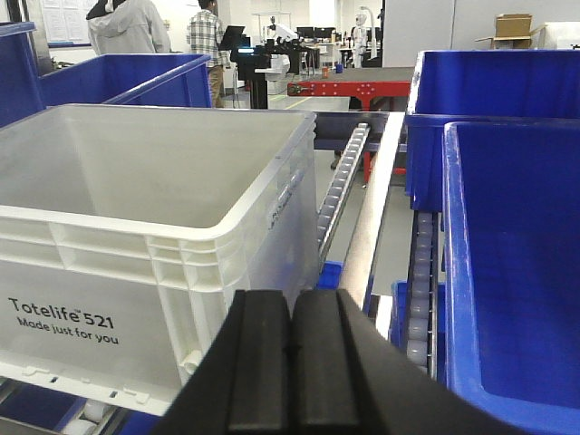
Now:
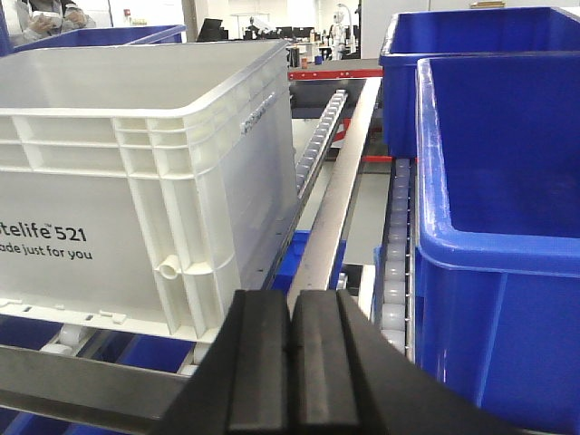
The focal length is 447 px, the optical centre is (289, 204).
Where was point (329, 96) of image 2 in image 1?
[351, 129]
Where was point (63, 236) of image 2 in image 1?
[92, 322]
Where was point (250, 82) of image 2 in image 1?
[278, 175]
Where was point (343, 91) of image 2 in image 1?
[365, 125]
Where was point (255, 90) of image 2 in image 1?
[282, 179]
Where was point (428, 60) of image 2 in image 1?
[455, 125]
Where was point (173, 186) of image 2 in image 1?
[201, 296]
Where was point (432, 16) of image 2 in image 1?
[459, 55]
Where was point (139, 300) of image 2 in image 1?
[162, 384]
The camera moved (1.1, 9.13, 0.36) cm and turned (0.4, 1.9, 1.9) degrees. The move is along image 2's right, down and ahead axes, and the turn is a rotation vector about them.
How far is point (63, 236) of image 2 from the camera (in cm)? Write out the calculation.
Same point in image 1: (92, 322)
Lens distortion: small
Corrected for the turn = (92, 322) rotated by (-0.4, -1.9, -1.9) degrees = (78, 334)
Shift in y = 334 − 236 = 98 px
Pixels from centre = 334 − 204 = 130 px
Depth = (focal length × move down − pixels from centre × move ahead) ÷ shift = (447 × 9.13 − 130 × 0.36) ÷ 98 = (4081.11 − 46.8) ÷ 98 = 4034.31 ÷ 98 = 41.2 cm
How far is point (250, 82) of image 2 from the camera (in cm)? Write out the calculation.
Same point in image 1: (278, 175)
Lens distortion: small
Corrected for the turn = (278, 175) rotated by (-0.4, -1.9, -1.9) degrees = (262, 179)
Shift in y = 179 − 82 = 97 px
Pixels from centre = 179 − 204 = -25 px
Depth = (focal length × move down − pixels from centre × move ahead) ÷ shift = (447 × 9.13 − (-25) × 0.36) ÷ 97 = (4081.11 − (-9)) ÷ 97 = 4090.11 ÷ 97 = 42.2 cm
